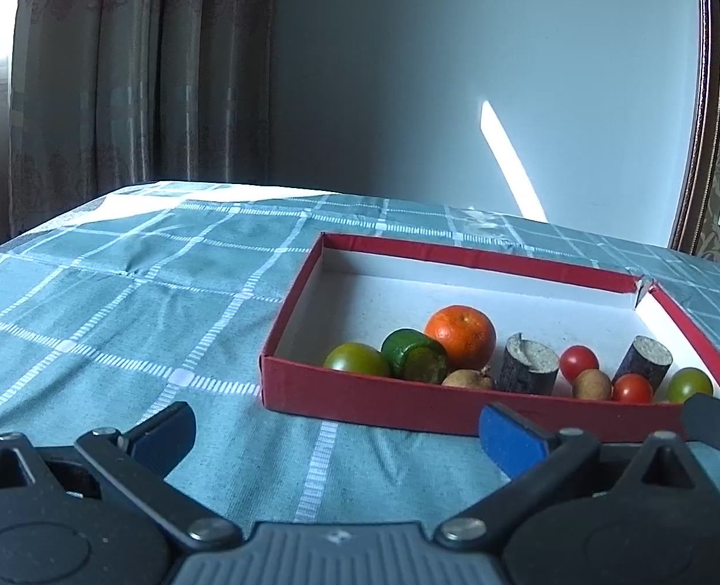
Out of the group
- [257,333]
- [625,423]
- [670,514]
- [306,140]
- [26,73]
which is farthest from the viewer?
[306,140]

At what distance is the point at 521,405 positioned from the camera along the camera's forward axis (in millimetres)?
192

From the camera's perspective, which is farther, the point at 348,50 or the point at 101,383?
the point at 348,50

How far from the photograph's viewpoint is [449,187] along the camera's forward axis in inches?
46.50

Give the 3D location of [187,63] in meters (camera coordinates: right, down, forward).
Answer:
(-0.405, -0.552, 0.868)

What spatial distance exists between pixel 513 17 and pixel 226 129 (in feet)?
2.843

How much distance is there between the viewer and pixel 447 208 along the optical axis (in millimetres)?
640

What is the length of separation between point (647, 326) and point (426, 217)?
0.326m

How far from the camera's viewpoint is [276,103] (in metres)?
1.248

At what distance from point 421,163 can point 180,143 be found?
2.150 feet

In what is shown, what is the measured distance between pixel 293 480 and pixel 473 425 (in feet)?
0.300

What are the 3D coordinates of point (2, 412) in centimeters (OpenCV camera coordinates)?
(-19.4, 6.5, 16.8)

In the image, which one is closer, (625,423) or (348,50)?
(625,423)

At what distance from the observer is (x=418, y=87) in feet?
3.617

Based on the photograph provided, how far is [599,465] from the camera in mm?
84

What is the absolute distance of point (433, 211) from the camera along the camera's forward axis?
2.013ft

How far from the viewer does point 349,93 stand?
3.838ft

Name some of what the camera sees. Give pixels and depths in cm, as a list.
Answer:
- shallow red box (363,404): 20.4 cm
- checked teal tablecloth (90,294): 29.6 cm
